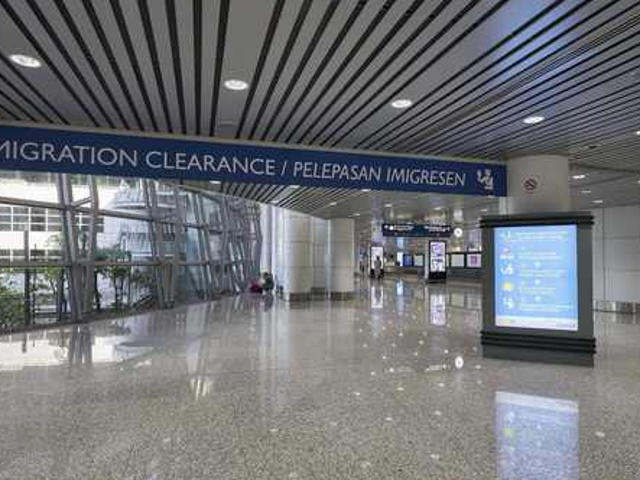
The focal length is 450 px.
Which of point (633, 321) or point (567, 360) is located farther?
point (633, 321)

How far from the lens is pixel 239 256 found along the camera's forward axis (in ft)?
84.5

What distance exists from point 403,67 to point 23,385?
6045 mm

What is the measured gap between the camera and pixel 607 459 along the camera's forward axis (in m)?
3.61

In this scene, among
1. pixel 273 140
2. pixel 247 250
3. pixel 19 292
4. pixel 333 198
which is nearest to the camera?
pixel 273 140

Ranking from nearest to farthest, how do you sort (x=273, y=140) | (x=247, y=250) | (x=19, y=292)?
(x=273, y=140) → (x=19, y=292) → (x=247, y=250)

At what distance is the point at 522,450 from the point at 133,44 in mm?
4839

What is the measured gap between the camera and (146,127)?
659cm

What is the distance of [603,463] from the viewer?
354cm

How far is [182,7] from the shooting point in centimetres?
344

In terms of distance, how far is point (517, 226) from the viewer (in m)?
7.52

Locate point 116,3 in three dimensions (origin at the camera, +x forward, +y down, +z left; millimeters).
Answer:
(3415, -1739, 1500)

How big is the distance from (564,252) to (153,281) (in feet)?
41.4

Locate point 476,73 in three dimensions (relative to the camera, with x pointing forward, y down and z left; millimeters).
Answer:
(4591, -1672, -1569)

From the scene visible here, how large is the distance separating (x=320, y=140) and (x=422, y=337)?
4786mm

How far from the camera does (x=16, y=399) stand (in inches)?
209

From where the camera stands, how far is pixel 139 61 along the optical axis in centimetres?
442

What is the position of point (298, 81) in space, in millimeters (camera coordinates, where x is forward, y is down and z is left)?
(4952, -1703, 231)

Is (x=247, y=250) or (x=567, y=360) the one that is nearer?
(x=567, y=360)

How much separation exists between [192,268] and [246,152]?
1244 cm

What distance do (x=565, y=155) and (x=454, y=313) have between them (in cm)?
702

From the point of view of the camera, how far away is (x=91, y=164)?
6405 millimetres

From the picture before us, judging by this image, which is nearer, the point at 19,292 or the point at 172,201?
the point at 19,292
